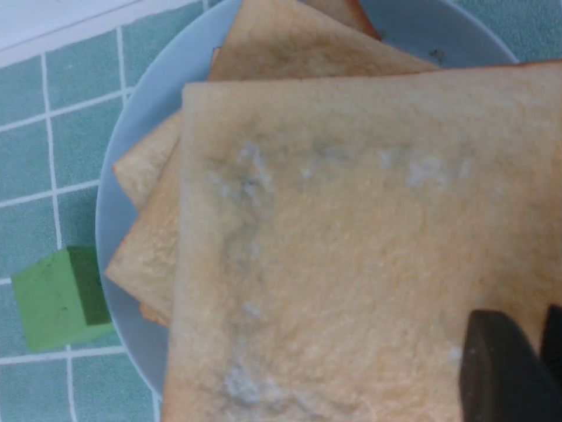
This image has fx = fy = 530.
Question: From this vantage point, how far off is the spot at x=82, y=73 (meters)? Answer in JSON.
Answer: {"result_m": 0.28}

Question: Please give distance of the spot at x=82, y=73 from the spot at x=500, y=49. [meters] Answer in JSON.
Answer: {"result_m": 0.20}

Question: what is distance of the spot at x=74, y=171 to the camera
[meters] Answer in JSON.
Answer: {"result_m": 0.27}

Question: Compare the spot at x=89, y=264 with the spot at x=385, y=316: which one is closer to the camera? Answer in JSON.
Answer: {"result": "spot at x=385, y=316"}

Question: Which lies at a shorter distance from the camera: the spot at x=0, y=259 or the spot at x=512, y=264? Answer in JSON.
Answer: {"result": "spot at x=512, y=264"}

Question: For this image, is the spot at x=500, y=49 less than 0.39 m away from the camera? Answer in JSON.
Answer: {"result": true}

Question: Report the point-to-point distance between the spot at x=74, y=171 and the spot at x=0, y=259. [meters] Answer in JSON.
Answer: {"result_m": 0.06}

